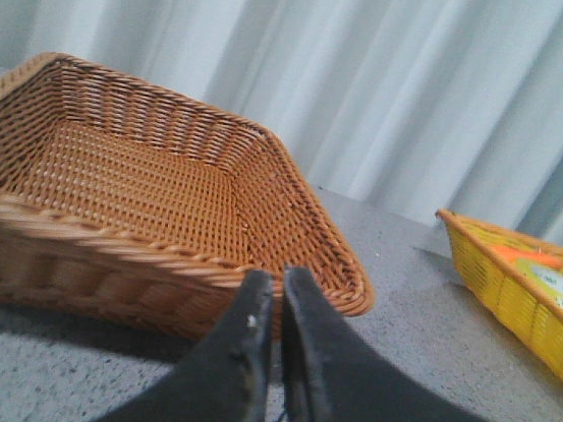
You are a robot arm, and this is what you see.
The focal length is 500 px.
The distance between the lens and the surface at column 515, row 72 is 71.2 cm.
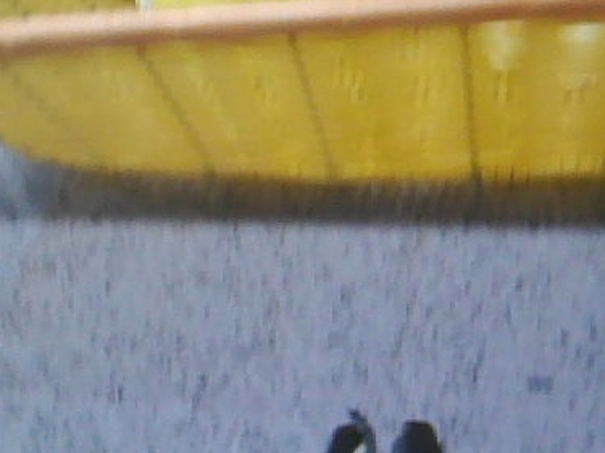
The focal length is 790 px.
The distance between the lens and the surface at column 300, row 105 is 23.3 cm.
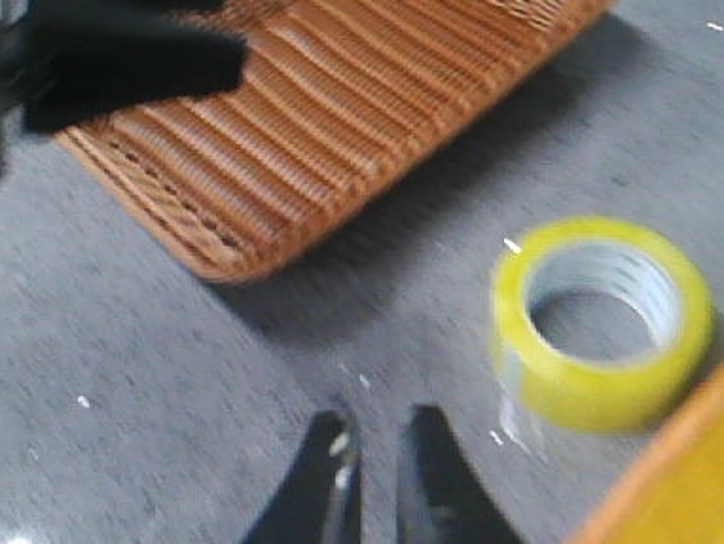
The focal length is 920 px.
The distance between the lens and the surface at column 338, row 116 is 61.8 cm.
